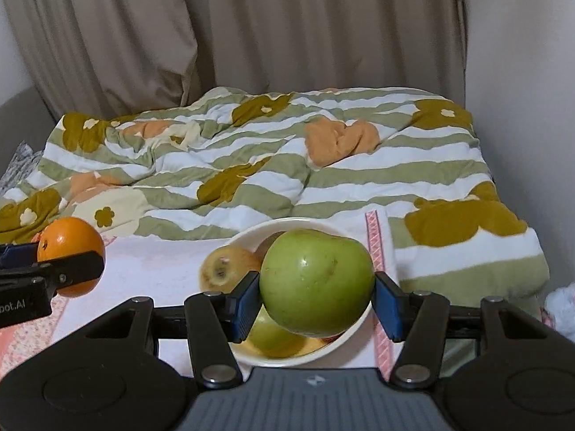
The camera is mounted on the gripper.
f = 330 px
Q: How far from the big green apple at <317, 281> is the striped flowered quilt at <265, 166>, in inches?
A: 30.1 in
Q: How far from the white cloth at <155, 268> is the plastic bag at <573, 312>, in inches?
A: 31.5 in
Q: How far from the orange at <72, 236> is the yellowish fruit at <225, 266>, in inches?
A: 6.8 in
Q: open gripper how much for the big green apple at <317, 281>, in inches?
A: 1.8 in
